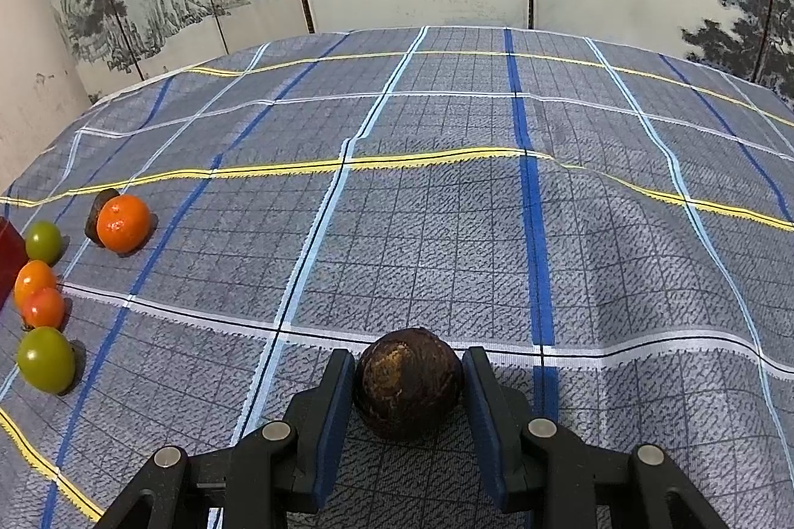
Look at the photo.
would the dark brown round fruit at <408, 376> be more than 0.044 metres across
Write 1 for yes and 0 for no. 0
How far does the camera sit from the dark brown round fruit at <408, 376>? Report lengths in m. ~0.102 metres
